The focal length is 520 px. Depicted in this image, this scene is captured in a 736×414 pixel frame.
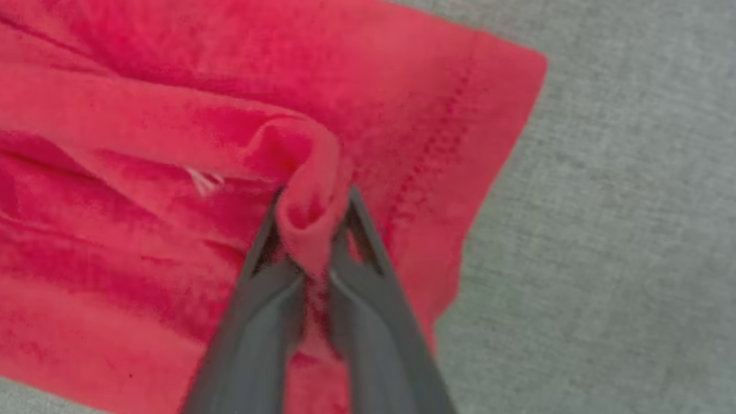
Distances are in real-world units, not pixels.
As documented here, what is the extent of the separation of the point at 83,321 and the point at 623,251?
148mm

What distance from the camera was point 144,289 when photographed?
134 millimetres

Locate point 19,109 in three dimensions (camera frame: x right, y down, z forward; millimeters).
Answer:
(-84, -23, 115)

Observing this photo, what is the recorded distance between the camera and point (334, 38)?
122 millimetres

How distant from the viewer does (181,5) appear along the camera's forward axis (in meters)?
0.119

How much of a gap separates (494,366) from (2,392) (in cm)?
15.5

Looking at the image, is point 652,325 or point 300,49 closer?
point 300,49

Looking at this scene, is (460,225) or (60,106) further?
(460,225)

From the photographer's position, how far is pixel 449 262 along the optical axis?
13.9cm

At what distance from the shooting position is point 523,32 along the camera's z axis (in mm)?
132

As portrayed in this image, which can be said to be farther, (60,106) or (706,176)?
(706,176)

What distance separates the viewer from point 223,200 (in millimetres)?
126

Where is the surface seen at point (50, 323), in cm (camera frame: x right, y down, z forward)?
(-8.9, 3.3, 13.8)

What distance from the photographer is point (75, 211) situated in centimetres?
13.0

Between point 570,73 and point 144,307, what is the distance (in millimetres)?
126

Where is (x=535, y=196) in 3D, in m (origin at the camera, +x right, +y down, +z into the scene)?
(0.043, -0.003, 0.142)

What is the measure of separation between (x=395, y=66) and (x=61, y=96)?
0.080m

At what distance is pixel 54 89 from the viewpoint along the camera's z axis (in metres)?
0.115

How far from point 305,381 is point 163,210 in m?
0.058

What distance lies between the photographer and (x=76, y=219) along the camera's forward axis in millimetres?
130

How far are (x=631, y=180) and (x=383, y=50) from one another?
7.4cm
